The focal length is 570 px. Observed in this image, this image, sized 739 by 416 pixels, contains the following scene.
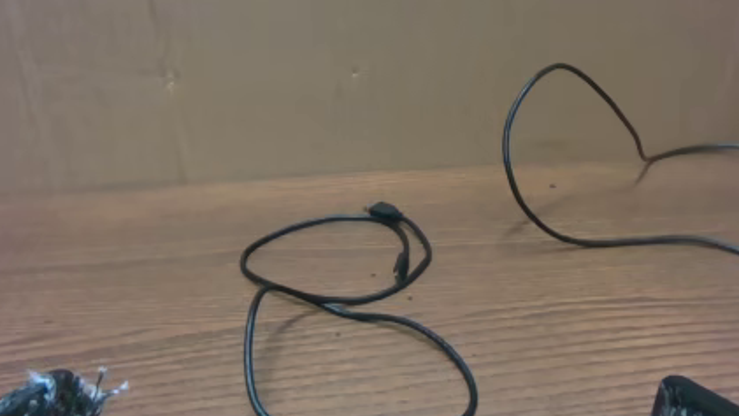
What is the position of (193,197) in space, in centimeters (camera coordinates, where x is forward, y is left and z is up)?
(60.5, 18.5, 1.1)

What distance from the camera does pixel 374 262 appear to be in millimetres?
473

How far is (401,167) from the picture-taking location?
2.103 feet

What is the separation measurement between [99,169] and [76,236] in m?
0.115

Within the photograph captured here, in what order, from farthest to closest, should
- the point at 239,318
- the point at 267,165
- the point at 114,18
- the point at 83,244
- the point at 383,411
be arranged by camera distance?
the point at 267,165 > the point at 114,18 > the point at 83,244 > the point at 239,318 > the point at 383,411

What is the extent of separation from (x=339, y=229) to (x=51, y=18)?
35.7 cm

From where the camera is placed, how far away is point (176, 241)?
0.521m

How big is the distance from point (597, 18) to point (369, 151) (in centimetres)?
27.4

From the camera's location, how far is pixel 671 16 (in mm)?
576

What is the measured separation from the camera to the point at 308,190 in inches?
23.73

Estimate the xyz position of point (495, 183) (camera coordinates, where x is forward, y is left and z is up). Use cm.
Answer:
(59.7, -13.3, 2.6)

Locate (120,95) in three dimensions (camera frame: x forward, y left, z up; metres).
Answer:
(0.596, 0.261, 0.118)

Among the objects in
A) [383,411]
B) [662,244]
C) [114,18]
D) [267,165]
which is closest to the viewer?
[383,411]

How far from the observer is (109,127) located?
61.1cm

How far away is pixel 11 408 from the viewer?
77 mm

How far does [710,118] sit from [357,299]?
46.8 cm

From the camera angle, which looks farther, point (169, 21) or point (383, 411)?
point (169, 21)

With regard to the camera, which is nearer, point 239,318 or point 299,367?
point 299,367

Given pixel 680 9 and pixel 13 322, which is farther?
pixel 680 9

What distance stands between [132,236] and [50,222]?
0.105 m

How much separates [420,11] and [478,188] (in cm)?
18.9

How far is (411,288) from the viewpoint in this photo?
0.438 meters

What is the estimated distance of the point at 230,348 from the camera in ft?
1.278
